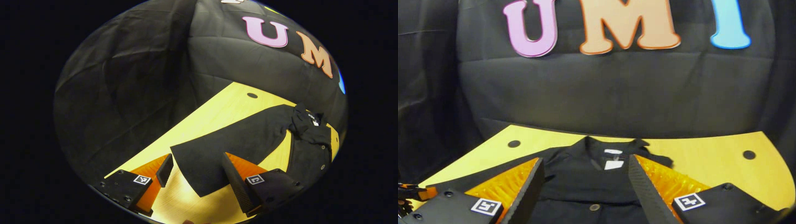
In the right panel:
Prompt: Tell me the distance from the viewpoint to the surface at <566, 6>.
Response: about 0.548 metres

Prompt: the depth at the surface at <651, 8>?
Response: about 0.473 metres

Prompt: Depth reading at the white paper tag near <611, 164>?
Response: about 0.489 metres

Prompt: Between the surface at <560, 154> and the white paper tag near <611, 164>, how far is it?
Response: about 0.168 metres

